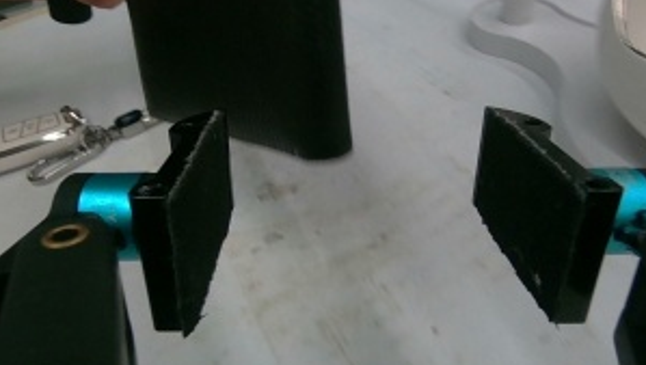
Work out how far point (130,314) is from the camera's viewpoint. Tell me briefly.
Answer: Maybe 19.9 cm.
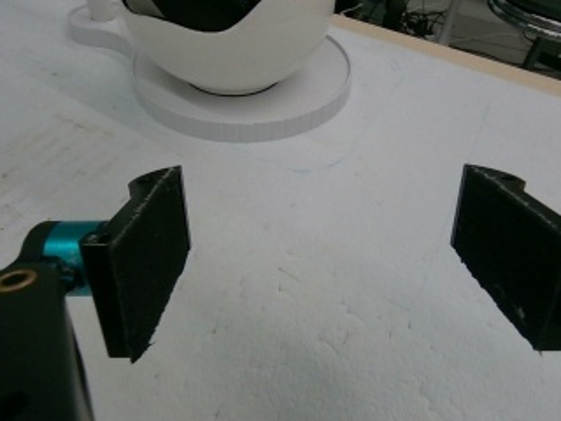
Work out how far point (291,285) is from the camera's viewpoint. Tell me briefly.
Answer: Maybe 18.1 cm.
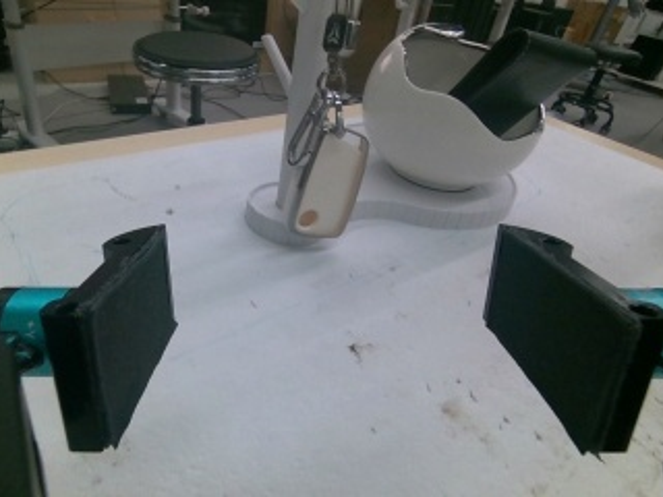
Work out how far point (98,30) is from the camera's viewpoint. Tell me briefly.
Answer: Maybe 157.1 cm.
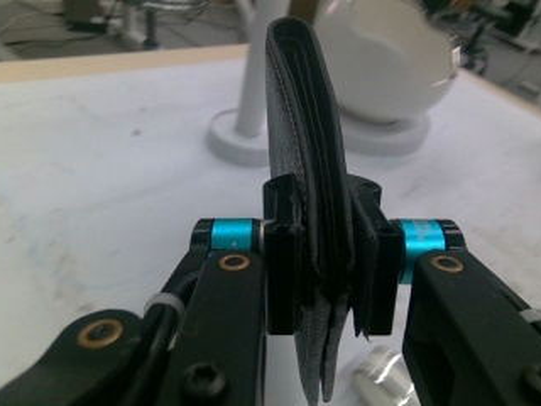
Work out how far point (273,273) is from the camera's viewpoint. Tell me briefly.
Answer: Maybe 8.6 cm.
